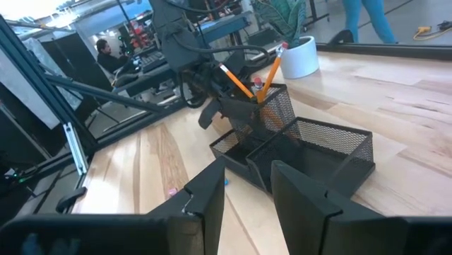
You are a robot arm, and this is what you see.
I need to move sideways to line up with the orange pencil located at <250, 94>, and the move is 0.024 m right.
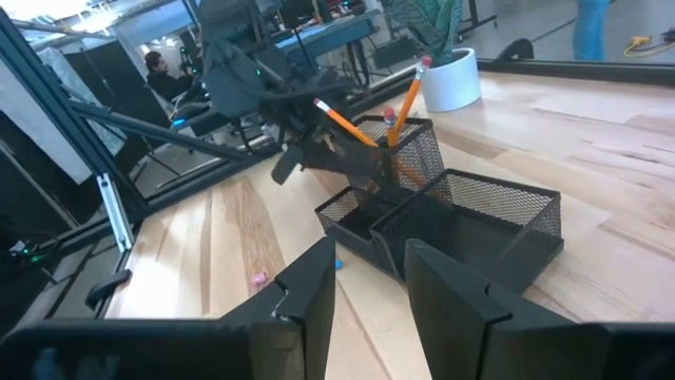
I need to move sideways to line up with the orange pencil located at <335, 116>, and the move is 0.014 m left.
